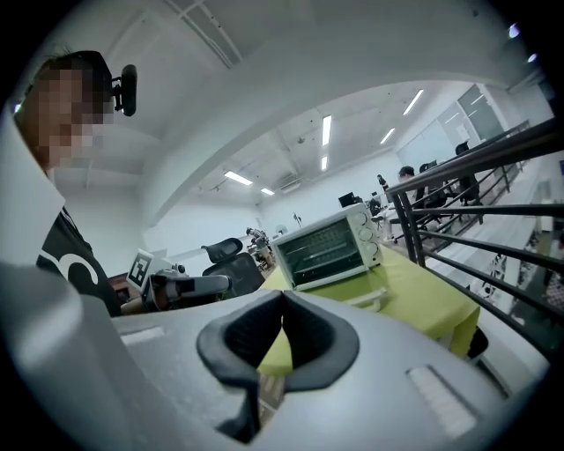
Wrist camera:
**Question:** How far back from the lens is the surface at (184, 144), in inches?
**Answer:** approx. 56.5 in

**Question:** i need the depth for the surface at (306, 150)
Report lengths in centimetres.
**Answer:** approx. 439.7 cm

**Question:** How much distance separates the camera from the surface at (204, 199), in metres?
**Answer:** approx. 3.749 m

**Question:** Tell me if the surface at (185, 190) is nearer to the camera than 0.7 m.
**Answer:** no

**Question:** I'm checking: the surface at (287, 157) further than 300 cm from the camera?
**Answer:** yes

